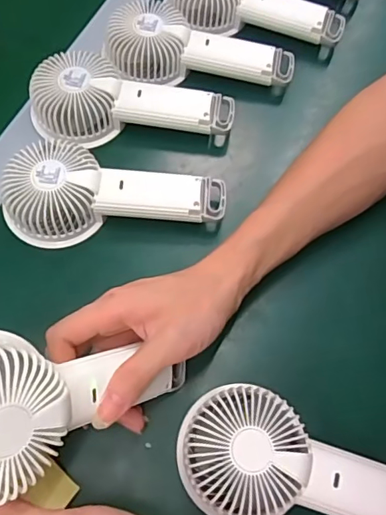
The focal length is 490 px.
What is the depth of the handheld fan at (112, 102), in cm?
44.6
